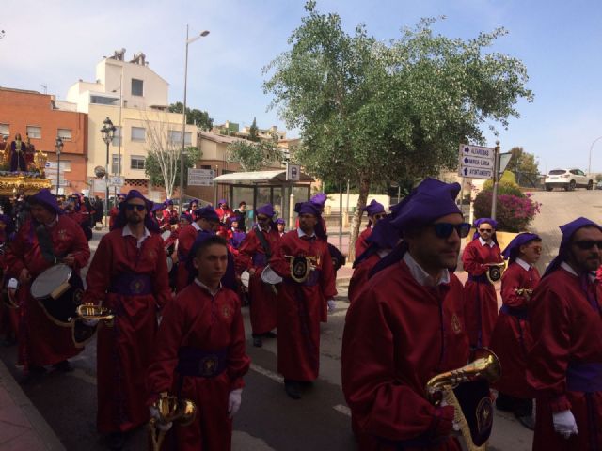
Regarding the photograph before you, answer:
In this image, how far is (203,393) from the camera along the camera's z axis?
3.17m

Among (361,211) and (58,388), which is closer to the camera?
(58,388)

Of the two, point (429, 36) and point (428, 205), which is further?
point (429, 36)

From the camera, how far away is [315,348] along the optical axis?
5555 mm

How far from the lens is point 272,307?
773 cm

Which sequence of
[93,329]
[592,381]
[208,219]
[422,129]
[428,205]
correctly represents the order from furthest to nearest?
[422,129]
[208,219]
[93,329]
[592,381]
[428,205]

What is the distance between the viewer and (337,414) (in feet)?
16.4

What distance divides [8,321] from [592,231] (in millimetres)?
7461

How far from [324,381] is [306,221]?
6.38 feet

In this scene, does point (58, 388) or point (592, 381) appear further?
point (58, 388)

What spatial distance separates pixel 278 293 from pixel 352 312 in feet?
12.3

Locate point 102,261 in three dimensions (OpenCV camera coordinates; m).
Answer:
(-1.77, 0.32, 4.43)

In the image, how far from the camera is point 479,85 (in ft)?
44.0

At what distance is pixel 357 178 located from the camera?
15680mm

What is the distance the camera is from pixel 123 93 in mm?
59219

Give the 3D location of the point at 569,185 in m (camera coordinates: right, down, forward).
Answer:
(17.91, -2.67, 32.97)

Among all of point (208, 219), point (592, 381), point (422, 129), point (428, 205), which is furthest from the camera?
point (422, 129)

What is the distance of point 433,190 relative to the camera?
7.22ft

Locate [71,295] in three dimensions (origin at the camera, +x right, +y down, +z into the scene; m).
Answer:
(-2.58, 0.79, 5.57)

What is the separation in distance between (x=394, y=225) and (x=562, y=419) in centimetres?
160

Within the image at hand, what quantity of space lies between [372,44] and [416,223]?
13.5 metres

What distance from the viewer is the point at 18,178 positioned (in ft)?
51.7

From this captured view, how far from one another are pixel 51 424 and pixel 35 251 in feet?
6.44
